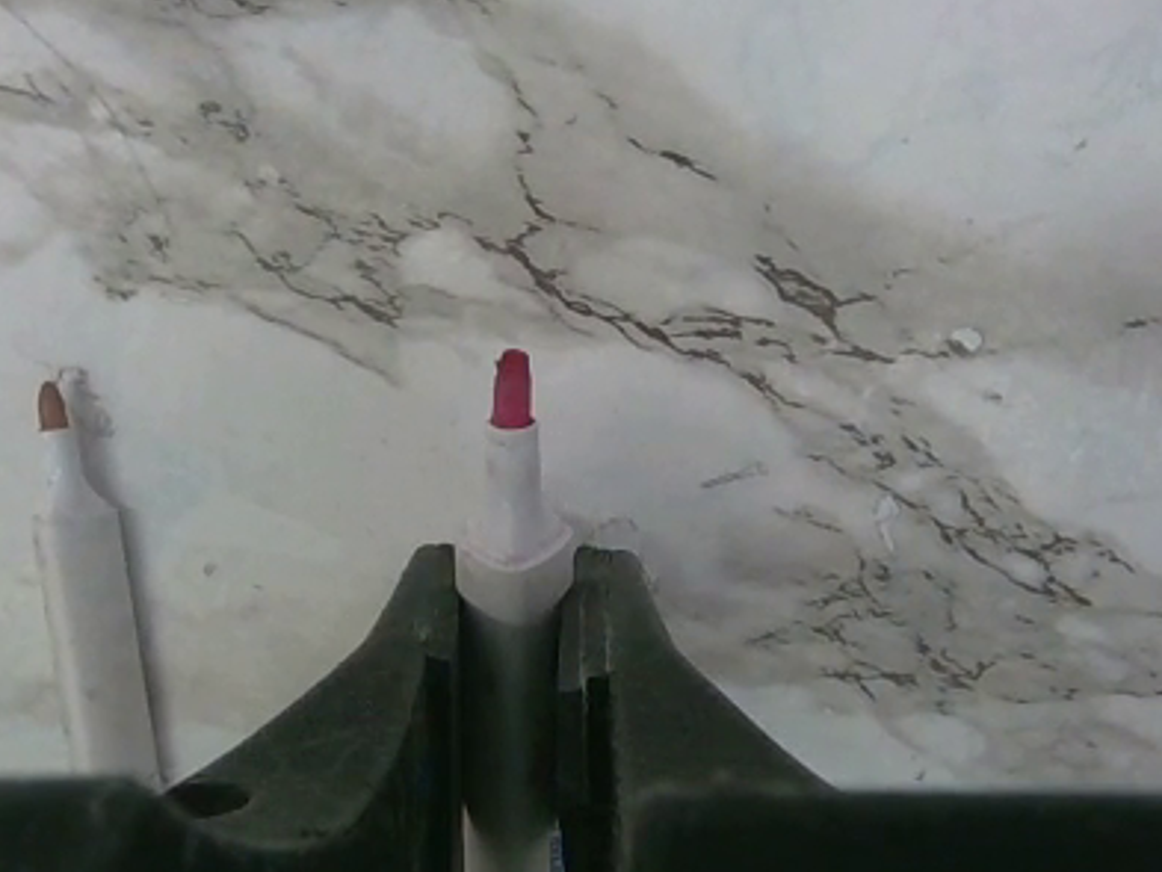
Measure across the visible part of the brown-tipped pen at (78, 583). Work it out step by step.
Actual size ≈ 1.2 cm
Endpoints: (43, 589), (127, 575)
Apparent size = √((127 − 43)² + (589 − 575)²) = 85 px
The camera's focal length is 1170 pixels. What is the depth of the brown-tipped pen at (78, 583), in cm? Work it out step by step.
Distance from the camera = focal length × actual size / apparent size = 1170 × 1.2 / 85 = 16.5 cm
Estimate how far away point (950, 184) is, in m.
0.17
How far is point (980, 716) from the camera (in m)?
0.18
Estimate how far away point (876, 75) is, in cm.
16.6
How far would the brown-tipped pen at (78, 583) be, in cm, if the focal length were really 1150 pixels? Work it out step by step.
Distance from the camera = focal length × actual size / apparent size = 1150 × 1.2 / 85 = 16.2 cm
